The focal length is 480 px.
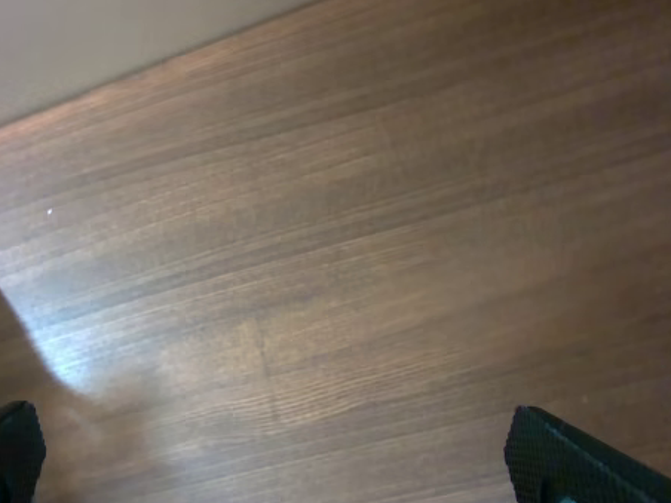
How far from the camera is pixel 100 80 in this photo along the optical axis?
1.570ft

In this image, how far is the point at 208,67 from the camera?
0.48m

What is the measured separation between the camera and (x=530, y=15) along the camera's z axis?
47.9 cm

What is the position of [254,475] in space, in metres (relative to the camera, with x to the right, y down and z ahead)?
(-0.069, 0.191, 0.404)

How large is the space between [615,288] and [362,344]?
0.695 ft

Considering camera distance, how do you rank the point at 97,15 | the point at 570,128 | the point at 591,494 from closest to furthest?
the point at 591,494 < the point at 97,15 < the point at 570,128

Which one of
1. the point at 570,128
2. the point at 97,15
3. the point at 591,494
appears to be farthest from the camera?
the point at 570,128

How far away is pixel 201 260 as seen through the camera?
44.4 centimetres

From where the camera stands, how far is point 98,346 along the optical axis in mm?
431

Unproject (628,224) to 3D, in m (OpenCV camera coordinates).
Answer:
(0.244, -0.022, 0.436)

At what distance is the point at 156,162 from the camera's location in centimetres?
46.6

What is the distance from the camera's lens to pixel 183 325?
0.43m

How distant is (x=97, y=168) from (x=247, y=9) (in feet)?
0.72

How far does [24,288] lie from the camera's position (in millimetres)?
445

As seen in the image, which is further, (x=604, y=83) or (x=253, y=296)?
(x=604, y=83)

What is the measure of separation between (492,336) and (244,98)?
0.32 metres

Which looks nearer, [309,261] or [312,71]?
[309,261]

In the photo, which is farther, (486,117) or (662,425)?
(486,117)

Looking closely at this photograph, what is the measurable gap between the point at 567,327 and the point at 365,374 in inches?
6.68

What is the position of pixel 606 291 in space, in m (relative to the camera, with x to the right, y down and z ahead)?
(0.221, 0.033, 0.425)

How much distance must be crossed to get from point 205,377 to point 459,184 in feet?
0.94

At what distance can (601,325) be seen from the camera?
1.378 feet

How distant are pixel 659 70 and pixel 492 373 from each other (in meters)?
0.31
